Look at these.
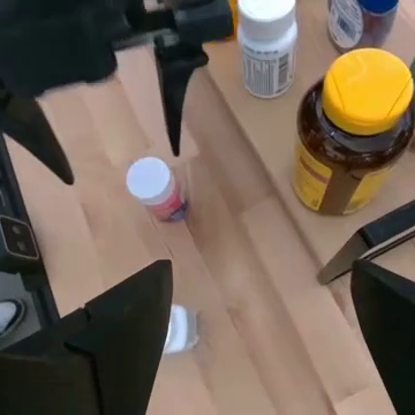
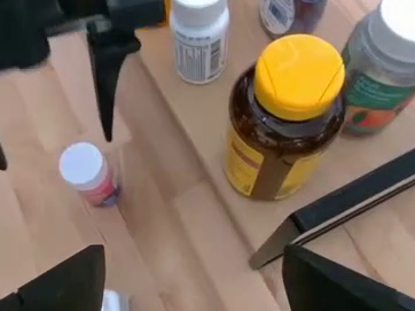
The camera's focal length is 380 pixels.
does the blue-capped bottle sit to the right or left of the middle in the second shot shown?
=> right
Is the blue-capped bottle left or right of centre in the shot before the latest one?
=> right
